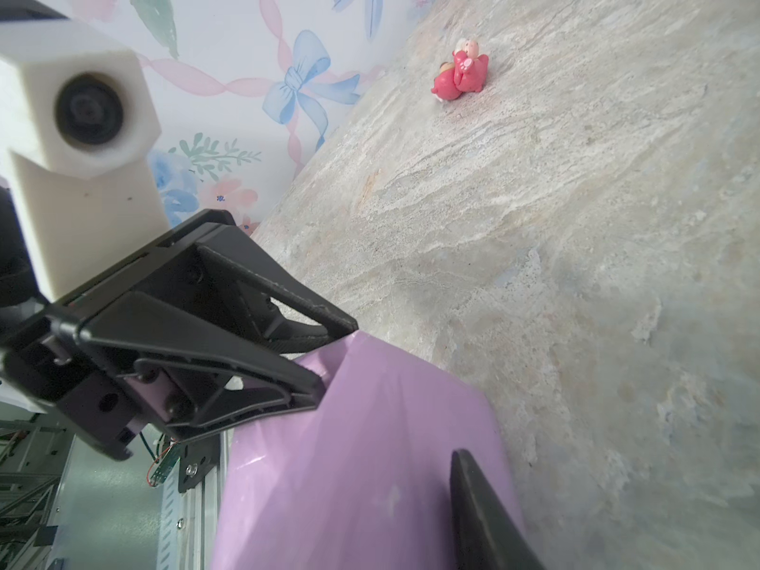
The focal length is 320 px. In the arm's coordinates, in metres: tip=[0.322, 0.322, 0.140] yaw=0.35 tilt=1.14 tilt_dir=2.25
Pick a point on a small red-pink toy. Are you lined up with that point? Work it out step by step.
Small red-pink toy: at (460, 78)
Going straight down, the gripper lands at: (406, 468)
Error right in the image ≈ 0.022 m
Error up in the image ≈ 0.335 m
Image right, in the arm's axes = (cos(yaw), sin(yaw)) = (cos(0.35), sin(0.35)) = (0.939, 0.343)
Image up, in the arm's axes = (-sin(yaw), cos(yaw)) = (-0.343, 0.939)
Move = error right * image right + error up * image up = 0.022 * (0.939, 0.343) + 0.335 * (-0.343, 0.939) = (-0.094, 0.322) m
New position = tip + move = (0.322, 0.322) + (-0.094, 0.322) = (0.228, 0.644) m
Distance to move = sqrt((-0.094)^2 + 0.322^2) = 0.335 m
Lined up (within 0.02 m)? 0.335 >= 0.02, so no
